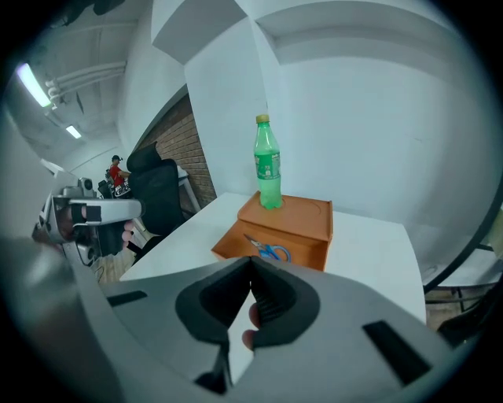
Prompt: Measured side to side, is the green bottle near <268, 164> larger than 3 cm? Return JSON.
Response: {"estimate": true}

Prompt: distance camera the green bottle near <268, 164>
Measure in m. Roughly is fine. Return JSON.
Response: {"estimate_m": 0.26}

